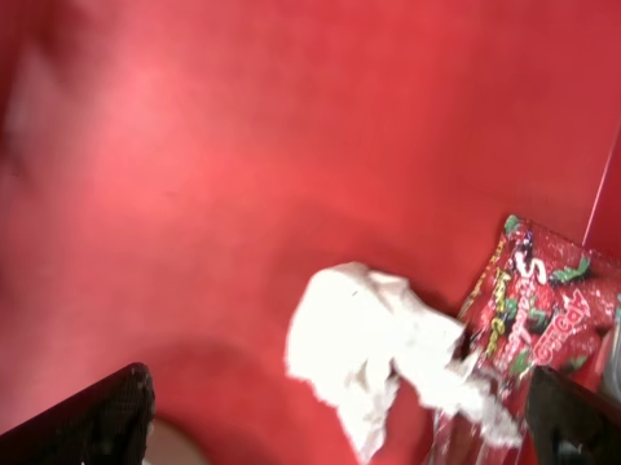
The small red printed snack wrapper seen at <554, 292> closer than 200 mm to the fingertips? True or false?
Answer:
true
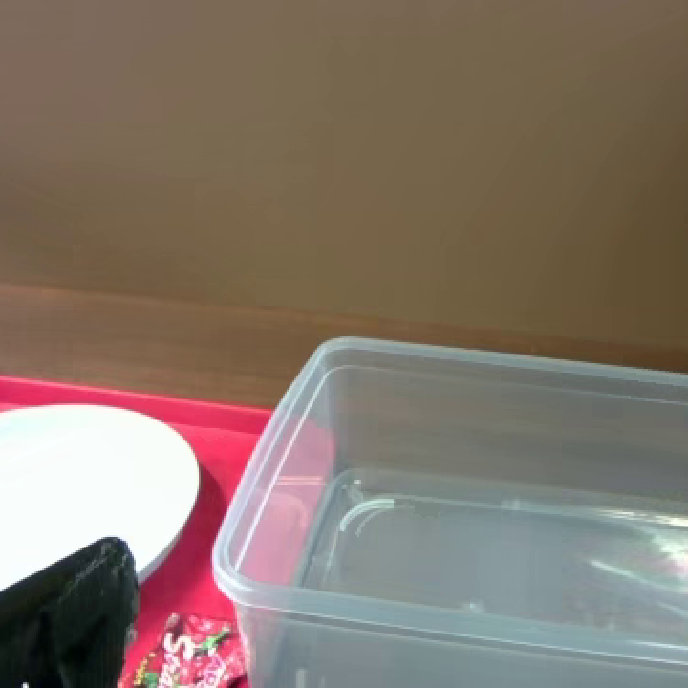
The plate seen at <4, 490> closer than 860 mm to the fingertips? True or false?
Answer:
true
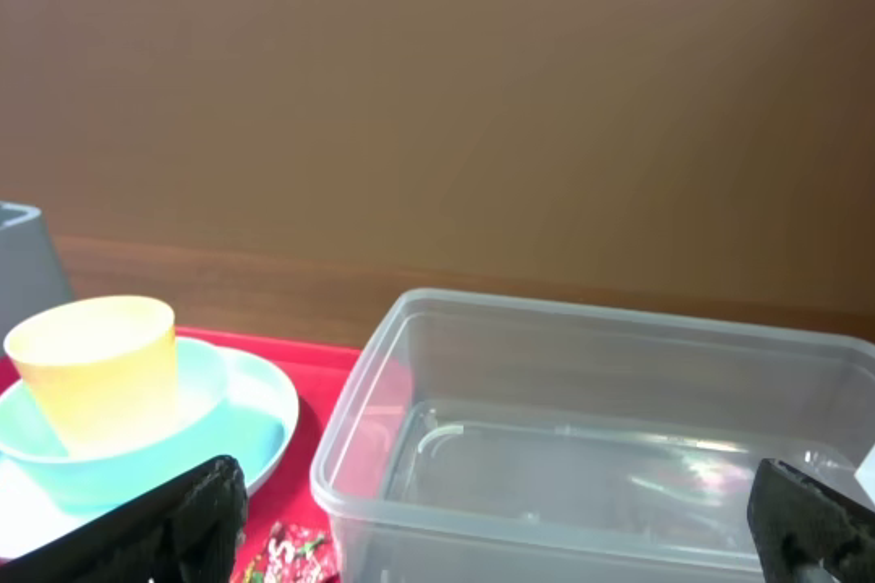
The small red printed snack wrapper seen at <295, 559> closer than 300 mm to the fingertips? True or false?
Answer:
true
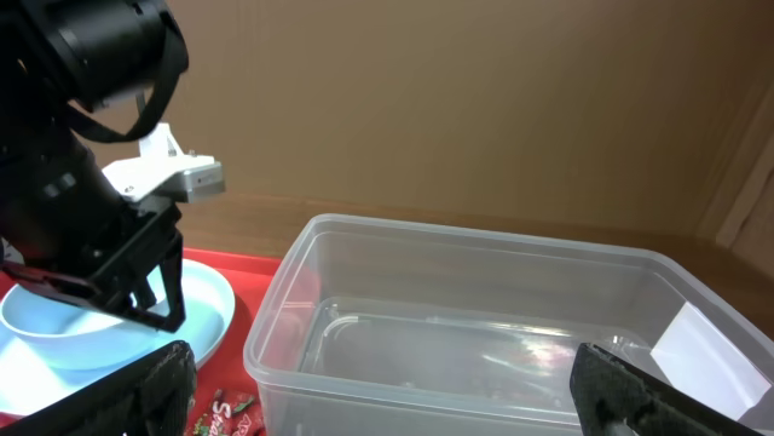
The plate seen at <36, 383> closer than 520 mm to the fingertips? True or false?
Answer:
true
